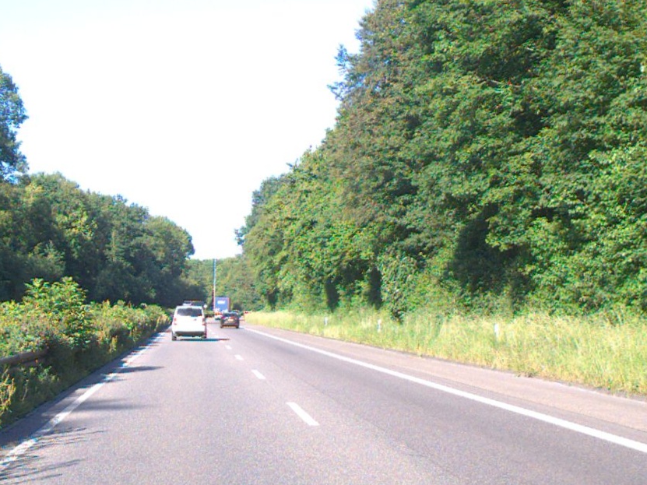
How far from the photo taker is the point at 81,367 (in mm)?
30423

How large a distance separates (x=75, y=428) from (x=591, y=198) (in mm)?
23657

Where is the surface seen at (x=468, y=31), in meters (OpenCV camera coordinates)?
(4.72, -6.58, 42.02)

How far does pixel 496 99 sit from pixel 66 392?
23166mm

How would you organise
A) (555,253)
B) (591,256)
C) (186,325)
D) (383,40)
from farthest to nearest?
(383,40) → (186,325) → (555,253) → (591,256)

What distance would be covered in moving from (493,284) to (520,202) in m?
8.95

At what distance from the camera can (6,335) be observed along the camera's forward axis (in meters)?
23.1

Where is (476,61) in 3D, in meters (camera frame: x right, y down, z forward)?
(5.09, -5.76, 42.87)

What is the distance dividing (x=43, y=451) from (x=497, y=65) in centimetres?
3492

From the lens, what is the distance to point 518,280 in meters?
47.6

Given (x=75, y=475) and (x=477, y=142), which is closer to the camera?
(x=75, y=475)

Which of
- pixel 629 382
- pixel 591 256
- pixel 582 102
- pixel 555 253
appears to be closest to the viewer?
pixel 629 382

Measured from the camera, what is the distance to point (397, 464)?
13261 mm

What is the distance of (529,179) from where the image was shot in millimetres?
41993

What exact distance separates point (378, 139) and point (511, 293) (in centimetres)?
1995

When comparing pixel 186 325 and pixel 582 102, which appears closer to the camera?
pixel 582 102

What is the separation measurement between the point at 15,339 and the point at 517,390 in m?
10.7

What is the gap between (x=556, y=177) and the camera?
38.4 m

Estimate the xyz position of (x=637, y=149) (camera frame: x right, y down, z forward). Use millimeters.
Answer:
(8681, -2461, 35904)

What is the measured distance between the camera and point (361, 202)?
68.2 metres

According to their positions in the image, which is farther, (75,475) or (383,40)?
(383,40)

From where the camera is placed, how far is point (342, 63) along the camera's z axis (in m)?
75.5

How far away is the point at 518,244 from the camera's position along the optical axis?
42923 mm
